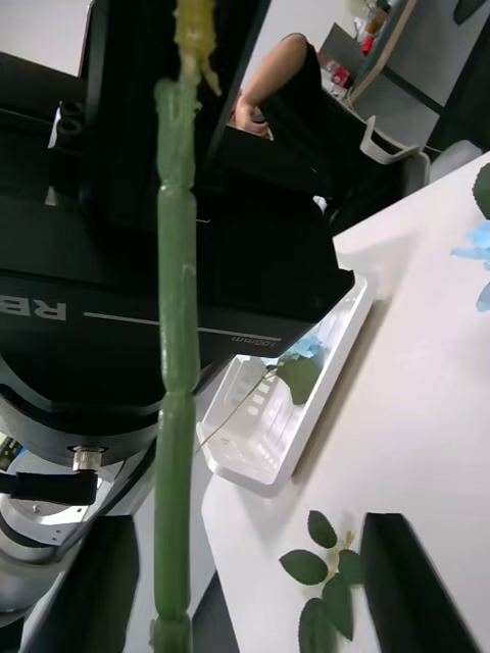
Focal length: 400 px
1. Looking at this photo, is the stem seen at (175,407) or pixel (271,338) farther from where the picture was taken?
pixel (271,338)
2. Work out how far pixel (300,381) is from the stem seen at (175,407). Use millimetres. A rough figure will do.
~605 millimeters
3. Report the depth value at pixel (339,286). Use millimetres. A rough figure will do.
~101 millimeters
4. Measure how much further back pixel (450,455) is relative to pixel (284,240). Use millimetres. A rough figure will do.
~250 millimeters
5. Measure how far pixel (303,303) and pixel (450,455) are from each other. Use millimetres. A rough figure will do.
~331 millimeters
6. Checking: how far is pixel (303,303) from my camera right now? Use millimetres. A rough figure will do.
~94 millimeters
7. For the log: distance between pixel (339,286) and pixel (293,223)? Use millimetres. A rough figure will do.
~21 millimeters
8. How far off is pixel (293,223) from whoever took this picture? Use millimetres. A rough figure will do.
~106 millimeters
